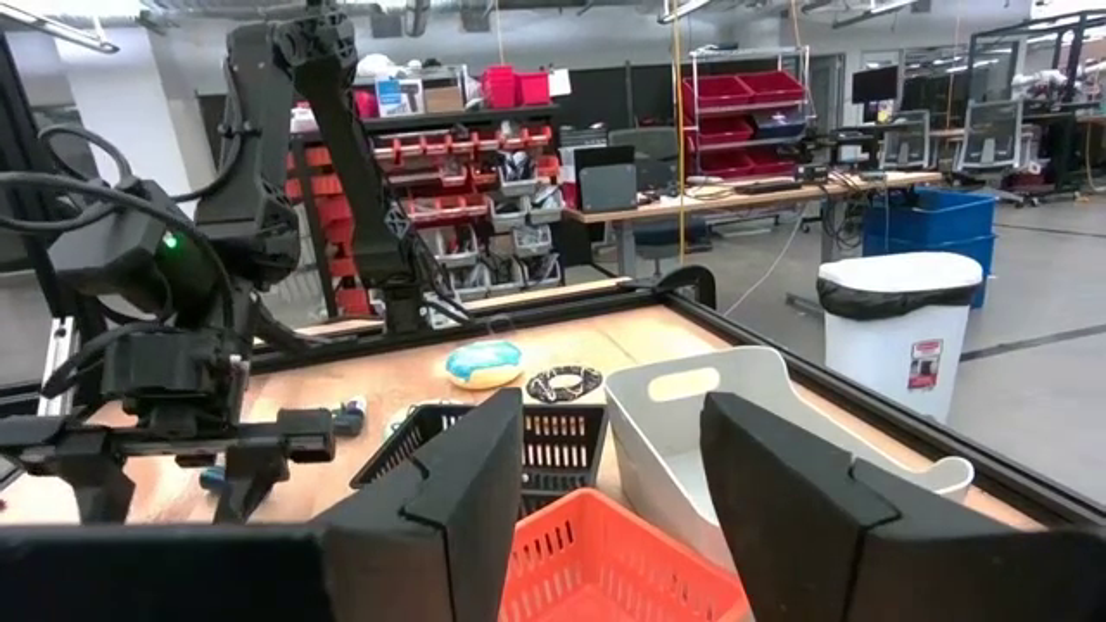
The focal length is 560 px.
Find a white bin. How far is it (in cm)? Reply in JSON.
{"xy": [892, 296], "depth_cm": 154.4}
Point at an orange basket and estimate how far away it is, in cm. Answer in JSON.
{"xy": [597, 569], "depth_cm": 29.7}
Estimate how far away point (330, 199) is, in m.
2.433
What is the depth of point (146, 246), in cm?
32.6
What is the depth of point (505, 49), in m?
4.306
